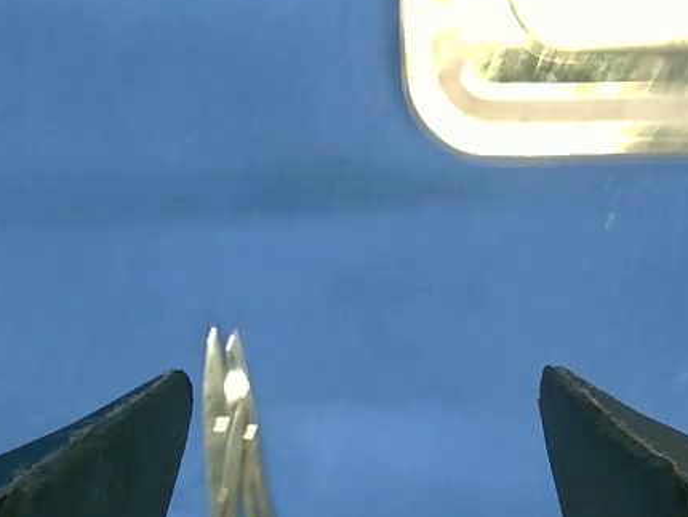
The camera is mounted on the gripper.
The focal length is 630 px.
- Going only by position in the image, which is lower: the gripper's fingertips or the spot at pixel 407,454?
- the spot at pixel 407,454
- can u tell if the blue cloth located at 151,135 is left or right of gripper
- left
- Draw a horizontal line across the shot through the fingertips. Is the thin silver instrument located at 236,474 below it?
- yes
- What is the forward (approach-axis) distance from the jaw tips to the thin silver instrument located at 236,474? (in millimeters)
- 34 millimeters
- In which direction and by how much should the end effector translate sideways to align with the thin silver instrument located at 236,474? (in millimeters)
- left: 62 millimeters
